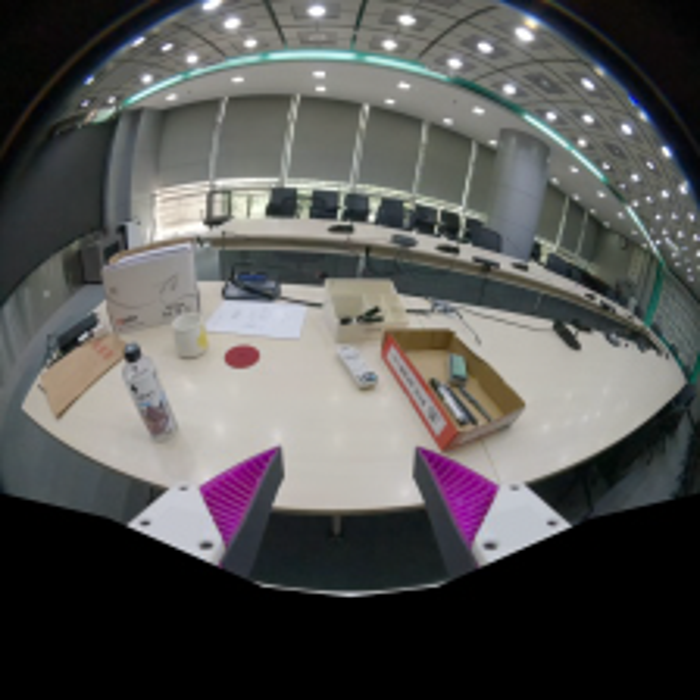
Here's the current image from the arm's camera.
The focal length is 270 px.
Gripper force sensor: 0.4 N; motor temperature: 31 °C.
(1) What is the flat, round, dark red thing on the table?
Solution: It is a flat red disc, perhaps a coaster.
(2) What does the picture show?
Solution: A fisheye view of a meeting room, with a gripper in front of a pale table holding a bottle, a cup, boxes, papers and other small items.
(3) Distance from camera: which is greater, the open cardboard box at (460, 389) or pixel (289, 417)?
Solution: The open cardboard box at (460, 389).
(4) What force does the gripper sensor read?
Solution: The gripper force sensor reads 0.4 N.
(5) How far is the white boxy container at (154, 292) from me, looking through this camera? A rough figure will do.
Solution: 63 centimetres.
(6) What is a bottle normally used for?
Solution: It is used for holding liquids, such as drinks.
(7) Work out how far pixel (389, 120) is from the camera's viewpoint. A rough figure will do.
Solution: 400 centimetres.
